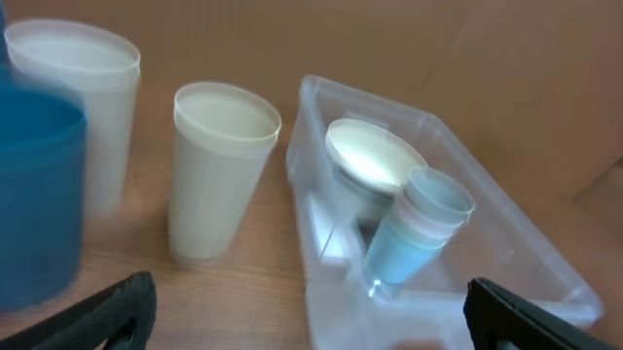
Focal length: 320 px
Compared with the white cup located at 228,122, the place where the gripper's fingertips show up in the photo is lower.
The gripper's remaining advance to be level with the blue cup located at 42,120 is 14.9 centimetres.
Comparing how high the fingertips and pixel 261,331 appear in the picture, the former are higher.
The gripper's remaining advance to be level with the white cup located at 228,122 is 23.0 centimetres.
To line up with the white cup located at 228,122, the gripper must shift left.
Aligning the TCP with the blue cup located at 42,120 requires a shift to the left.
